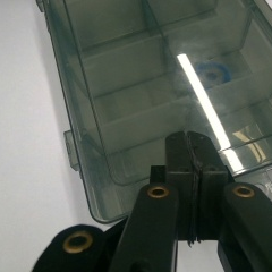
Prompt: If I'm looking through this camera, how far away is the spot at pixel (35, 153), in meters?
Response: Depth: 0.185 meters.

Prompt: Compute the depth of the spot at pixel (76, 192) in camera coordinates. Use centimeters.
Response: The depth is 16.9 centimeters.

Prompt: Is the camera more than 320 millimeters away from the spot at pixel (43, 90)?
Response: No

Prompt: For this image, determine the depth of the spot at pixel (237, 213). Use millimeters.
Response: I'd estimate 59 millimeters.

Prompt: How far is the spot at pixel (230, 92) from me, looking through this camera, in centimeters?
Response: The spot at pixel (230, 92) sits about 14.3 centimeters away.

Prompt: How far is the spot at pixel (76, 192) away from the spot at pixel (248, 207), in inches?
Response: Around 5.1 inches.

